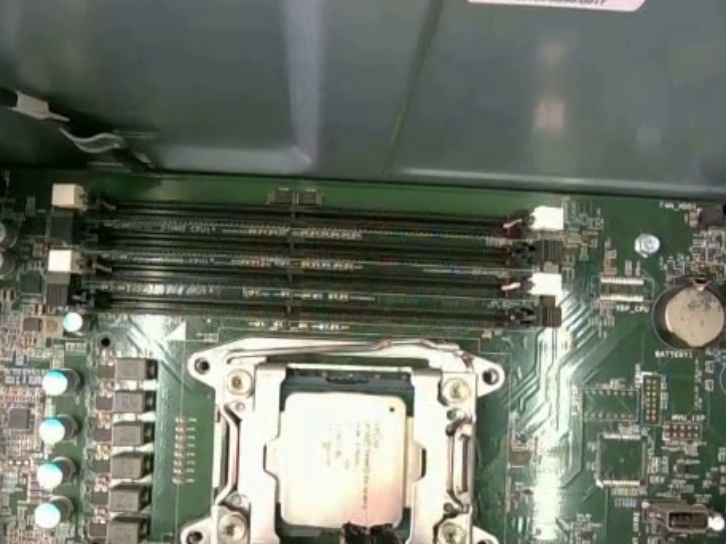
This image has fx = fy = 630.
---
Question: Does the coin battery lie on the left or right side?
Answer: Right.

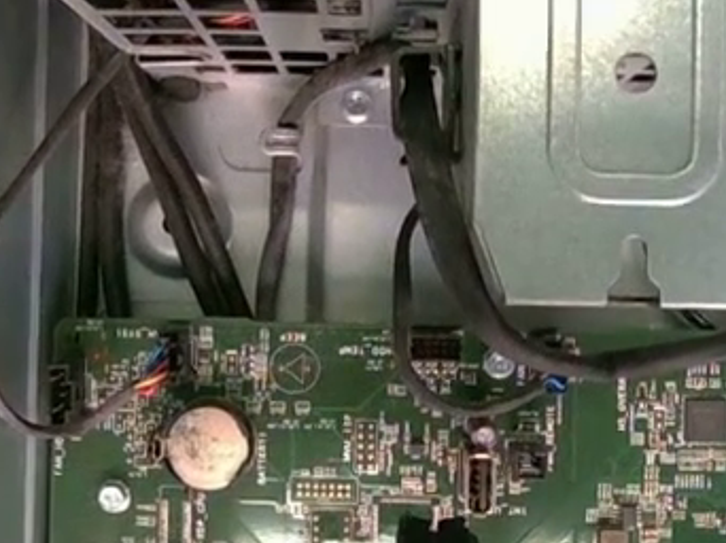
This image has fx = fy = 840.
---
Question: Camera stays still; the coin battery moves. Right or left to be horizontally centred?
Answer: Right.

